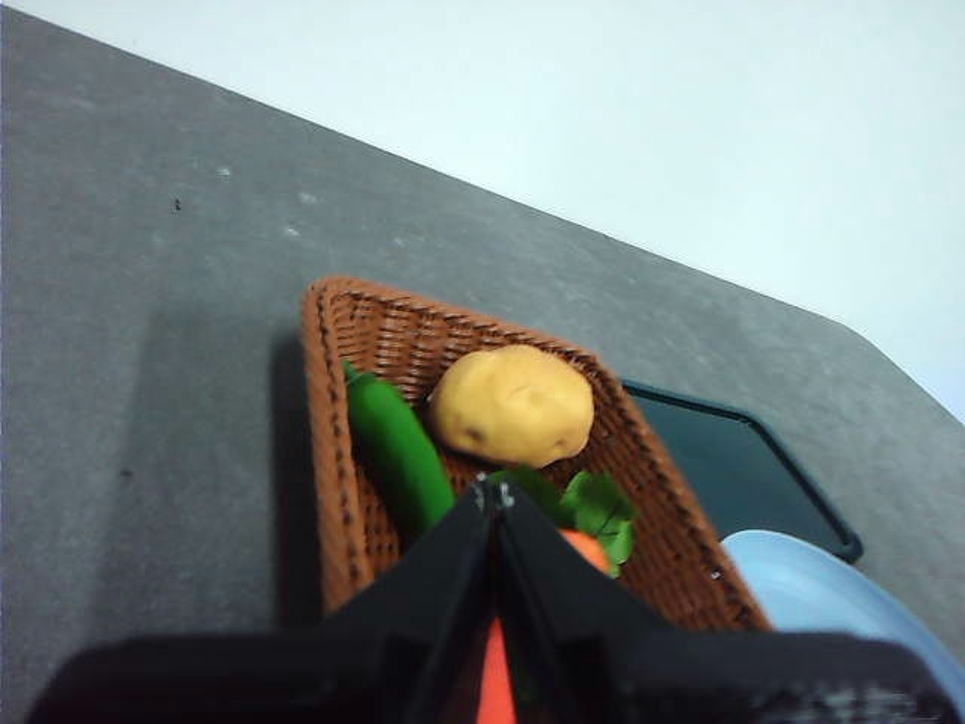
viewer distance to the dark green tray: 529 mm.
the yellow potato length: 87 mm.
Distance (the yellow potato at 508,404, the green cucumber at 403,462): 62 mm.
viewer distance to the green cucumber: 300 mm.
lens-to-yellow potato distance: 334 mm.
